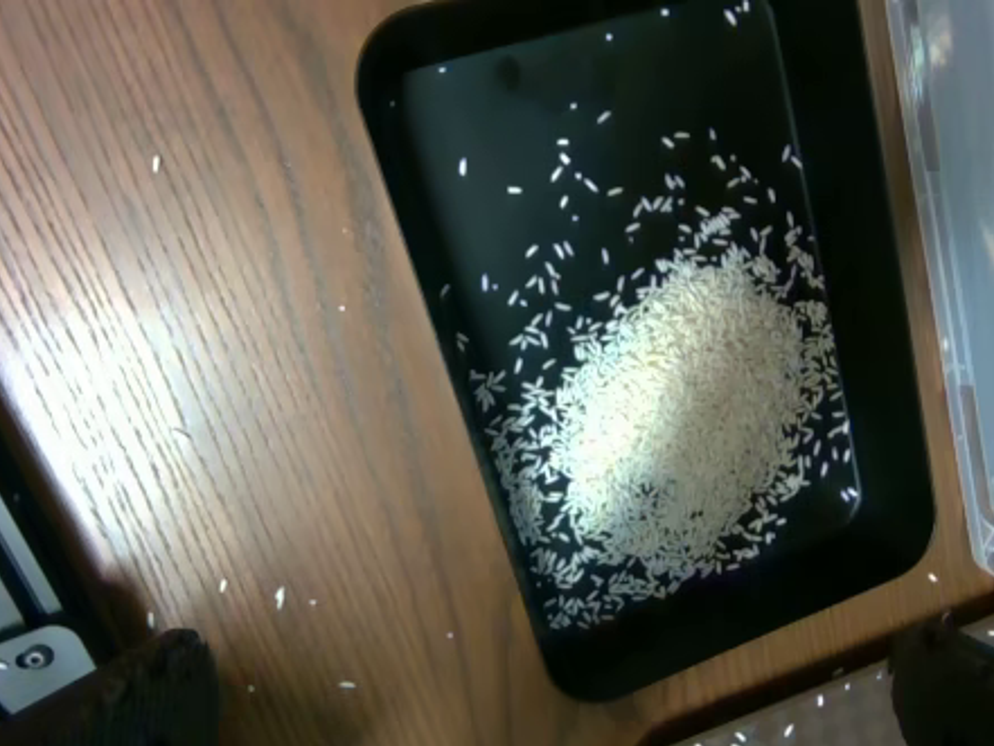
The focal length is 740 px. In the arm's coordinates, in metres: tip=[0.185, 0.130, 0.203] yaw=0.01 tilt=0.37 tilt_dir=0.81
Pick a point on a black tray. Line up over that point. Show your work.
Black tray: at (526, 59)
Spot straight below the gripper: (411, 389)
Offset right in the image ≈ 0.045 m
Offset up in the image ≈ 0.129 m
Image right, in the arm's axes = (cos(yaw), sin(yaw)) = (cos(0.01), sin(0.01)) = (1.000, 0.010)
Image up, in the arm's axes = (-sin(yaw), cos(yaw)) = (-0.010, 1.000)
Move = offset right * image right + offset up * image up = 0.045 * (1.000, 0.010) + 0.129 * (-0.010, 1.000) = (0.044, 0.129) m
Goal = tip + move = (0.185, 0.130) + (0.044, 0.129) = (0.229, 0.259) m
Length of the move = sqrt(0.044^2 + 0.129^2) = 0.136 m
Lined up to begin with (within 0.02 m)? 0.136 >= 0.02, so no
